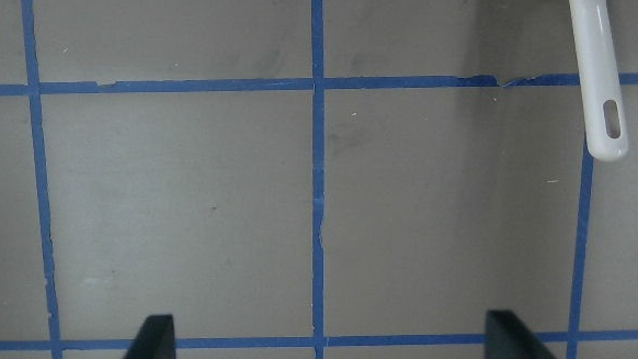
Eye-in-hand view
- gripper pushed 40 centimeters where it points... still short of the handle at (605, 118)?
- no
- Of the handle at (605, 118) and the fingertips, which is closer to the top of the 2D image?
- the handle at (605, 118)
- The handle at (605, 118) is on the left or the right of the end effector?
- right
